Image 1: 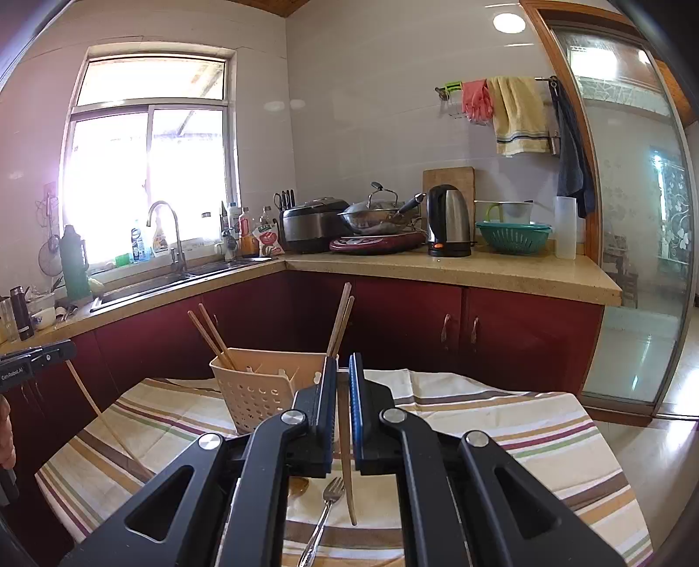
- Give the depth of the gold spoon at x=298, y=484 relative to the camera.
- 29.4cm.
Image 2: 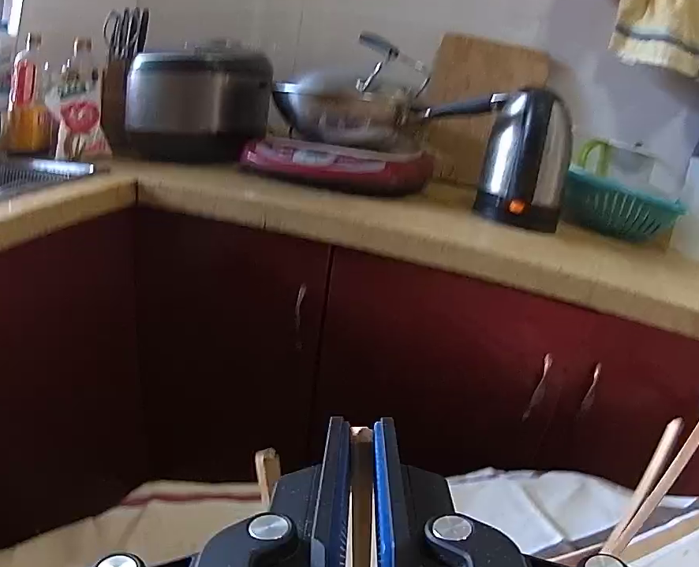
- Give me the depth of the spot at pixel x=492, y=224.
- 73.9cm.
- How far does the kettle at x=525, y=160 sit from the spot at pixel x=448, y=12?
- 57.3cm.
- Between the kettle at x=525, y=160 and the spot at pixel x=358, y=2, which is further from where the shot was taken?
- The spot at pixel x=358, y=2.
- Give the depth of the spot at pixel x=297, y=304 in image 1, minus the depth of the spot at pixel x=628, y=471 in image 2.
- 46.6cm.
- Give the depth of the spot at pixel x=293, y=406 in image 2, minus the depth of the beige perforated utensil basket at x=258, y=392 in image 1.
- 44.4cm.
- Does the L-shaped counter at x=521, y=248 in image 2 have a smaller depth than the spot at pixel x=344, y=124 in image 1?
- Yes.
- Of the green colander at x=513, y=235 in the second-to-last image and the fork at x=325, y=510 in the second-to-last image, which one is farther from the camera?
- The green colander.
